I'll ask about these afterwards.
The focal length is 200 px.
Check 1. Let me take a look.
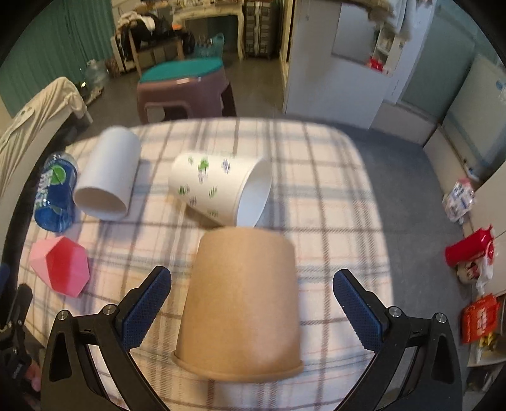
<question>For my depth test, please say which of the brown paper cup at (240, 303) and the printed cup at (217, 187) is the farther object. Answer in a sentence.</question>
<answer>My answer is the printed cup.</answer>
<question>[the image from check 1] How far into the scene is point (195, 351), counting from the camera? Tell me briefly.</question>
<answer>0.078 metres.</answer>
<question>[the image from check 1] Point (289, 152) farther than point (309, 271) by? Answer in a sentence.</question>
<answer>The gap is 0.069 metres.</answer>
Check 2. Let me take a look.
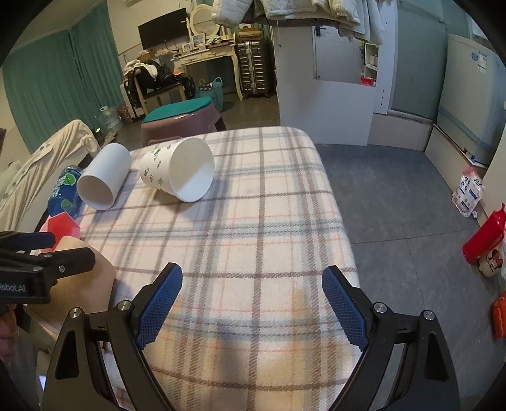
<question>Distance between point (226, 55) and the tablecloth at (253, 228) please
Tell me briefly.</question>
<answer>Roughly 2.197 metres in a straight line.</answer>
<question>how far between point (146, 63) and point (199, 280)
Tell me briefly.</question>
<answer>About 1.972 metres apart.</answer>
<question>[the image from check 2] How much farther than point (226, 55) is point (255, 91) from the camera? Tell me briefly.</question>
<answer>Something like 0.334 metres.</answer>
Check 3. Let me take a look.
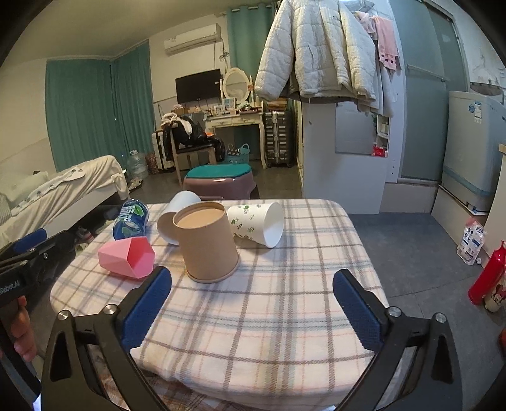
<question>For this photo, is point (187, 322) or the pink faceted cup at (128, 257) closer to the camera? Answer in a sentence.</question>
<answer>Point (187, 322) is nearer the lens.</answer>
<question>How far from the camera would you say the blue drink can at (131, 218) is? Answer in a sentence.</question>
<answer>That's 0.313 metres.</answer>
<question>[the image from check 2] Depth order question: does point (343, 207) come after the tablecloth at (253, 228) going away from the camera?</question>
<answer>yes</answer>
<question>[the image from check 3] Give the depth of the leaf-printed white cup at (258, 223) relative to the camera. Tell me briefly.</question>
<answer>Roughly 0.281 metres from the viewpoint.</answer>
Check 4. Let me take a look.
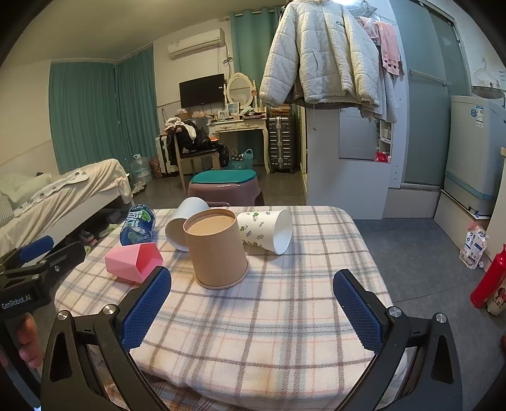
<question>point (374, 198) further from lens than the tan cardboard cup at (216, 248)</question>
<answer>yes</answer>
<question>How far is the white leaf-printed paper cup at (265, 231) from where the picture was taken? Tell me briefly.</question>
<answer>Maybe 0.286 metres.</answer>
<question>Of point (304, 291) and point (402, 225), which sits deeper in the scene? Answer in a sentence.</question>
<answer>Point (402, 225) is the more distant one.</answer>
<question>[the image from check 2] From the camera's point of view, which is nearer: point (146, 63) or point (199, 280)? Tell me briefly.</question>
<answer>Should be point (199, 280).</answer>
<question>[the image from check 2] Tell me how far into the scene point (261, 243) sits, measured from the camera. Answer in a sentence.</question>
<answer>It's about 0.174 metres away.</answer>
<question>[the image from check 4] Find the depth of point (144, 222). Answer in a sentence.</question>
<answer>It's roughly 0.338 metres from the lens.</answer>
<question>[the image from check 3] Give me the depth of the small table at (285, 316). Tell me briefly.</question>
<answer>Roughly 0.198 metres.</answer>
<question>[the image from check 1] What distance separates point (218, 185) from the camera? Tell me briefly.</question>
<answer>Roughly 0.144 metres from the viewpoint.</answer>
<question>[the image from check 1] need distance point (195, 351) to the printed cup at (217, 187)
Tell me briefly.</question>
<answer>0.112 metres</answer>
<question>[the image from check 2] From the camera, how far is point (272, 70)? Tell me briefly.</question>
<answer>Roughly 1.778 metres from the viewpoint.</answer>
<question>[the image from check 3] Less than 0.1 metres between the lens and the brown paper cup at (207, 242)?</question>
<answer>no</answer>
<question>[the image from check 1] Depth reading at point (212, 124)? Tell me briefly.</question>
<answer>Maybe 0.267 metres.</answer>
